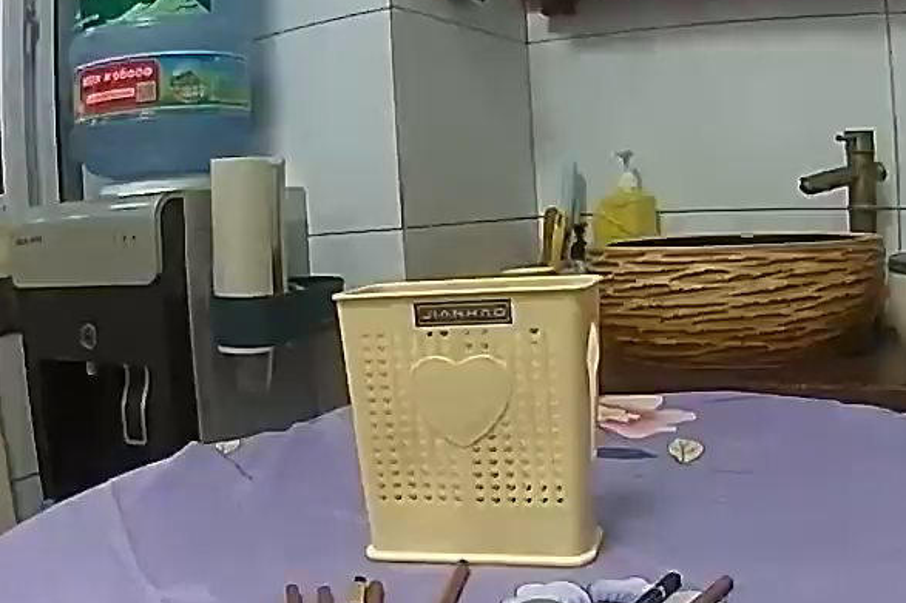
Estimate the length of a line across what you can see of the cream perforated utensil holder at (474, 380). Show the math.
Real span ≈ 13.4 cm
Opposite edges: (354, 420), (594, 419)
Span in pixels = √((594 − 354)² + (420 − 419)²) = 240 px
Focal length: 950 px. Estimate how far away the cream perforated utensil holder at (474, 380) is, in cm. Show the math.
Distance from the camera = focal length × real span / span in pixels = 950 × 13.4 / 240 = 53.0 cm
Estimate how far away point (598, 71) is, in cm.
148.4
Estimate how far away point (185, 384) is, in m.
1.10
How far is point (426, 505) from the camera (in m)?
0.53
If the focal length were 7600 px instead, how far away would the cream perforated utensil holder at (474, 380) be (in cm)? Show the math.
Distance from the camera = focal length × real span / span in pixels = 7600 × 13.4 / 240 = 424.3 cm
